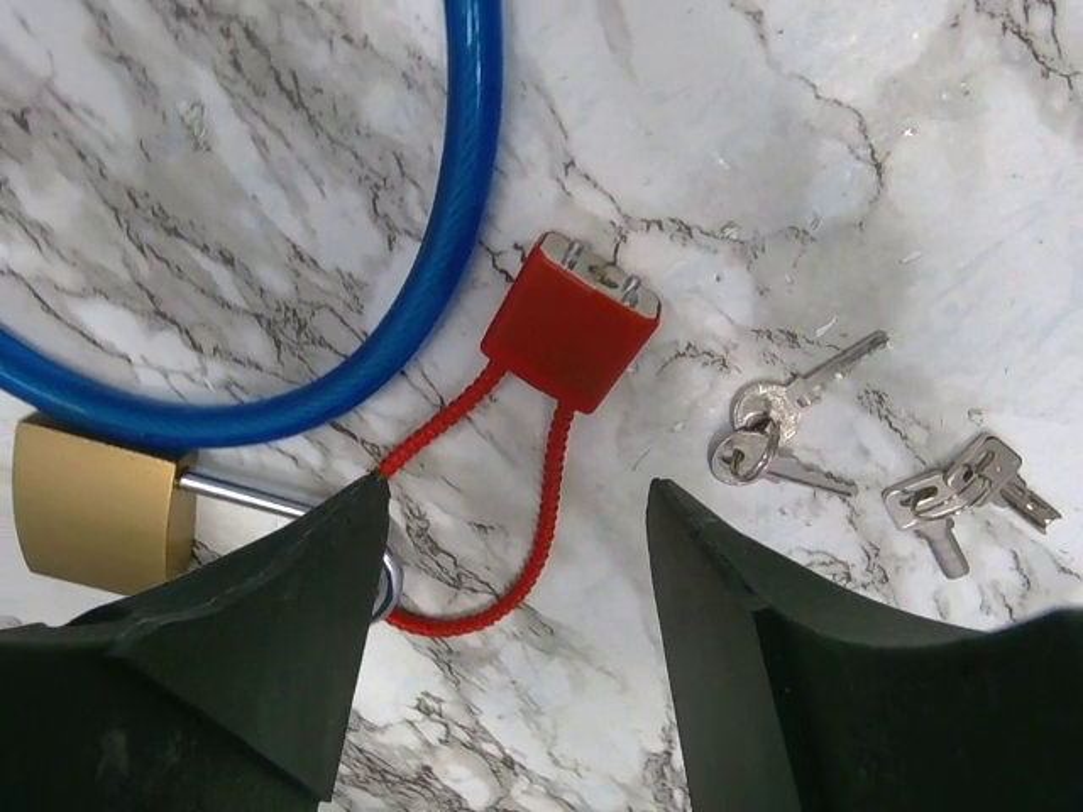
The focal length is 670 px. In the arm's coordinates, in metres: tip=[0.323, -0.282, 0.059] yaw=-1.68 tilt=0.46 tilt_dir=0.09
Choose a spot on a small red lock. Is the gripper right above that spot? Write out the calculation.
Small red lock: at (572, 322)
Spot straight below the gripper: (538, 419)
Gap right in the picture ≈ 0.010 m
Gap up in the picture ≈ 0.034 m
Picture right, in the arm's axes = (cos(yaw), sin(yaw)) = (cos(-1.68), sin(-1.68)) = (-0.109, -0.994)
Picture up, in the arm's axes = (-sin(yaw), cos(yaw)) = (0.994, -0.109)
Move = gap right × picture right + gap up × picture up = 0.010 × (-0.109, -0.994) + 0.034 × (0.994, -0.109) = (0.033, -0.014) m
Goal = tip + move = (0.323, -0.282) + (0.033, -0.014) = (0.356, -0.296) m
Length of the move = √(0.033² + (-0.014)²) = 0.036 m
Lined up (within 0.02 m)? 0.036 ≥ 0.02, so no
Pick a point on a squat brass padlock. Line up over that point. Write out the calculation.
Squat brass padlock: at (104, 515)
Spot straight below the gripper: (538, 419)
Gap right in the picture ≈ -0.126 m
Gap up in the picture ≈ -0.027 m
Picture right, in the arm's axes = (cos(yaw), sin(yaw)) = (cos(-1.68), sin(-1.68)) = (-0.109, -0.994)
Picture up, in the arm's axes = (-sin(yaw), cos(yaw)) = (0.994, -0.109)
Move = gap right × picture right + gap up × picture up = -0.126 × (-0.109, -0.994) + (-0.027) × (0.994, -0.109) = (-0.013, 0.128) m
Goal = tip + move = (0.323, -0.282) + (-0.013, 0.128) = (0.310, -0.154) m
Length of the move = √((-0.013)² + 0.128²) = 0.129 m
Lined up to begin with (within 0.02 m)? 0.129 ≥ 0.02, so no
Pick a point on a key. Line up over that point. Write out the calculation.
Key: at (780, 401)
Spot straight below the gripper: (538, 419)
Gap right in the picture ≈ 0.066 m
Gap up in the picture ≈ 0.007 m
Picture right, in the arm's axes = (cos(yaw), sin(yaw)) = (cos(-1.68), sin(-1.68)) = (-0.109, -0.994)
Picture up, in the arm's axes = (-sin(yaw), cos(yaw)) = (0.994, -0.109)
Move = gap right × picture right + gap up × picture up = 0.066 × (-0.109, -0.994) + 0.007 × (0.994, -0.109) = (0.000, -0.066) m
Goal = tip + move = (0.323, -0.282) + (0.000, -0.066) = (0.323, -0.348) m
Length of the move = √(0.000² + (-0.066)²) = 0.066 m
Lined up to begin with (within 0.02 m)? 0.066 ≥ 0.02, so no
